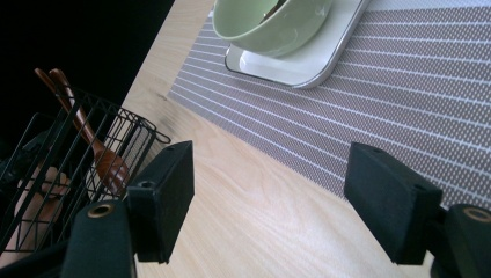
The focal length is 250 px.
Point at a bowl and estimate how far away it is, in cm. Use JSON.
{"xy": [273, 37], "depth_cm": 21.1}
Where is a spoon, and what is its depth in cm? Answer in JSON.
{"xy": [111, 167], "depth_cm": 34.4}
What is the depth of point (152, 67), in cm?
52.8
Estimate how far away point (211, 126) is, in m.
0.32
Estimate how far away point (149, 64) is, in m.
0.55
